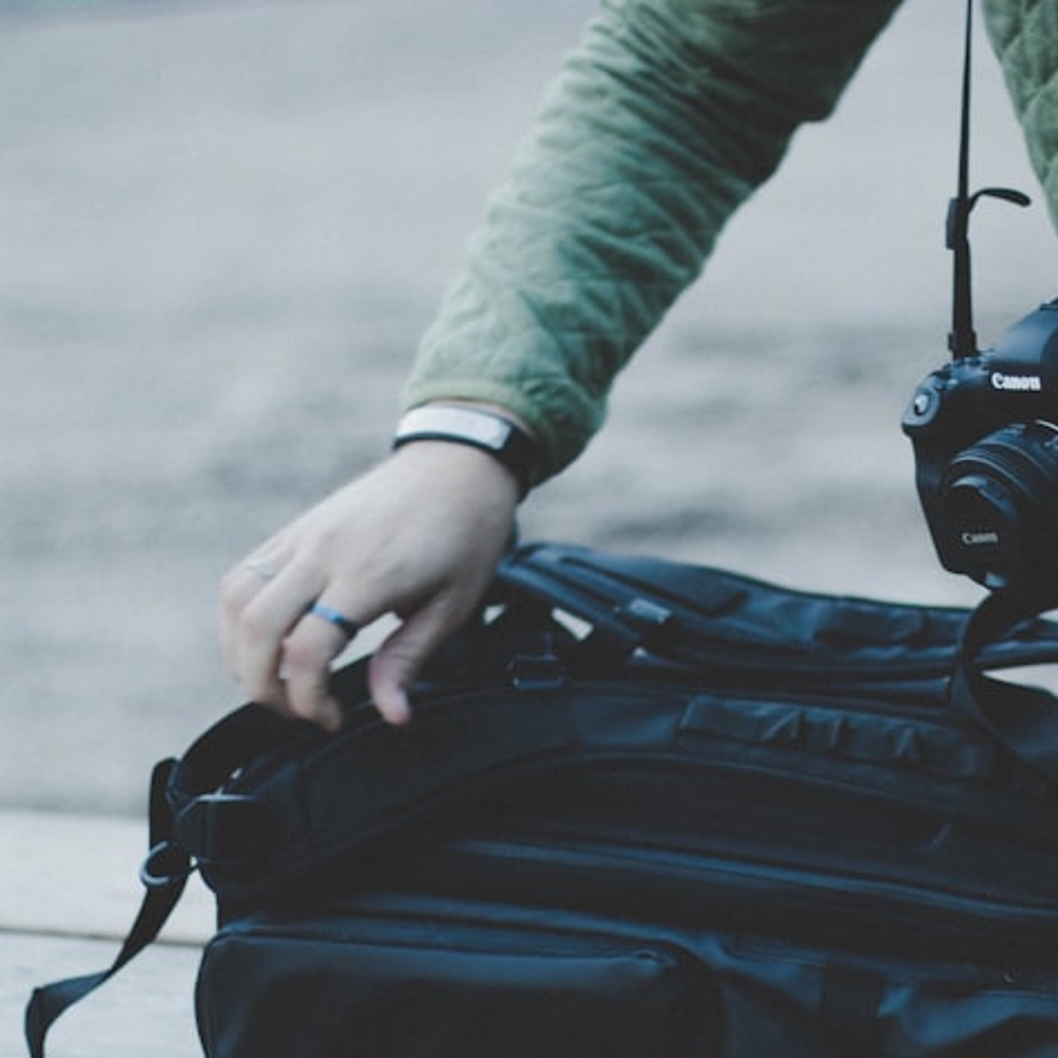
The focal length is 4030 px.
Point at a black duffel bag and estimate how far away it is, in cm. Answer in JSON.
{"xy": [733, 911], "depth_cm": 169.6}
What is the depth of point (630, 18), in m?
1.894
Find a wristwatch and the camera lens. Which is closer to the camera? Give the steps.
Wristwatch: at (474, 436), depth ≈ 180.2 cm
Camera lens: at (1012, 501), depth ≈ 158.4 cm
Comparison: 158.4 < 180.2
Answer: camera lens
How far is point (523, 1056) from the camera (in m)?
1.705
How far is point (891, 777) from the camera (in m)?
1.686
